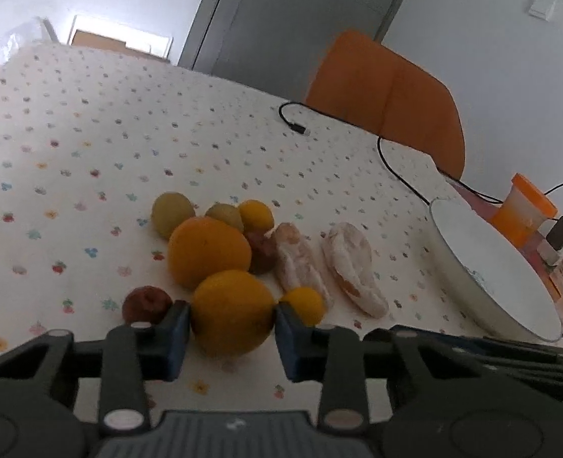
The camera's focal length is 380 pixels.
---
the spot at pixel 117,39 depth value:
136.1 centimeters.
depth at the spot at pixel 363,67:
74.7 centimeters.
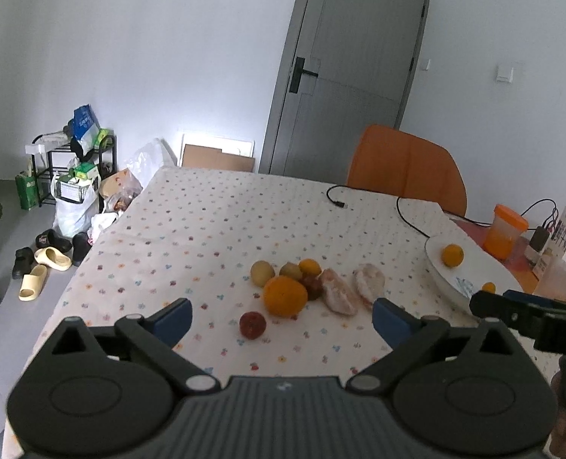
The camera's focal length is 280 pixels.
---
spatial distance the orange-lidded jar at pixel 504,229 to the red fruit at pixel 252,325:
59.8 centimeters.
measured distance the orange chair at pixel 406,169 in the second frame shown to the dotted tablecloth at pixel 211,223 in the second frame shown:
71.4 centimeters.
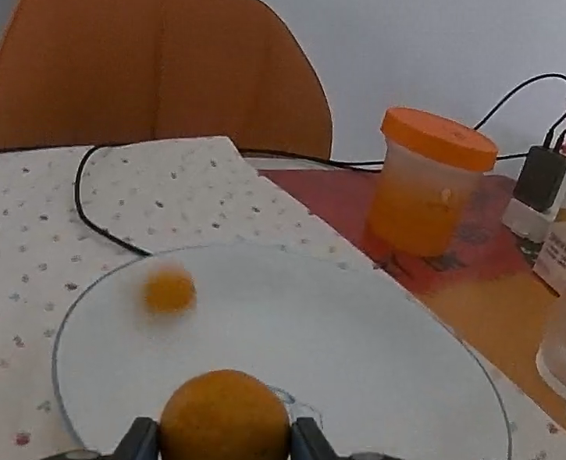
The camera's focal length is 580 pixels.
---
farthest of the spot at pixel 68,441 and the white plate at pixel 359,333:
The white plate at pixel 359,333.
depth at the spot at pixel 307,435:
12.9 centimeters.
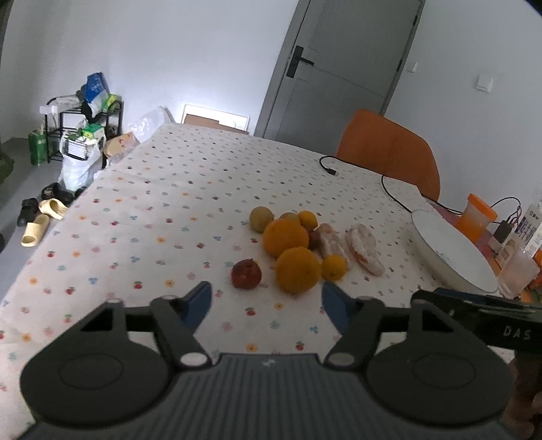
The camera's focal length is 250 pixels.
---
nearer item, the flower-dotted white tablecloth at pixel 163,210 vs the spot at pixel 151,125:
The flower-dotted white tablecloth at pixel 163,210.
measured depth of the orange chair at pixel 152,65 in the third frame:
72.7 centimeters.
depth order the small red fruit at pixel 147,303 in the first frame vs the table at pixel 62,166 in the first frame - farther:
The table.
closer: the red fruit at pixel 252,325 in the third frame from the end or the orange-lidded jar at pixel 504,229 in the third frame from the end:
The red fruit.
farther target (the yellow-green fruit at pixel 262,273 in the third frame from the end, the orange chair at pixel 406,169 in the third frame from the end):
The orange chair.
